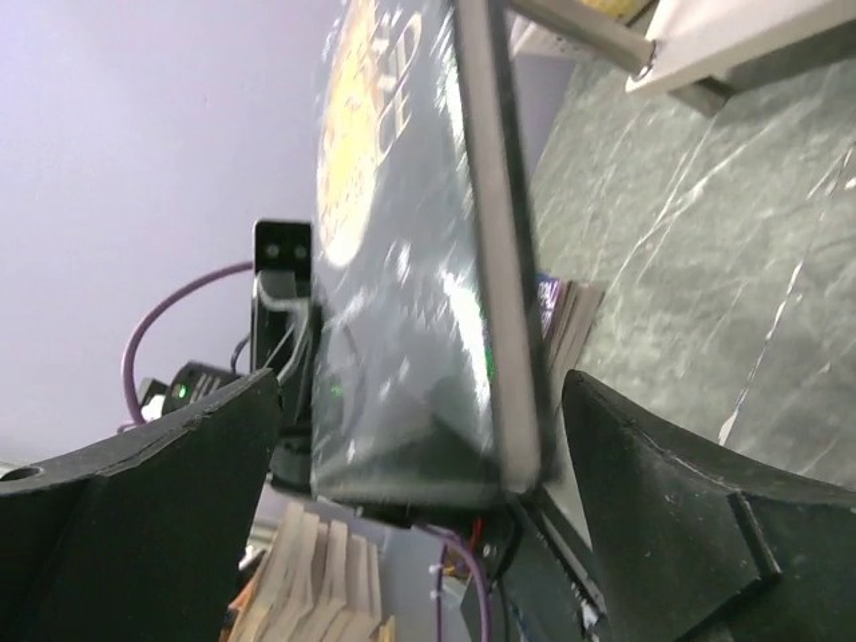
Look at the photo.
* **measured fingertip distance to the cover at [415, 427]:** 2 centimeters.
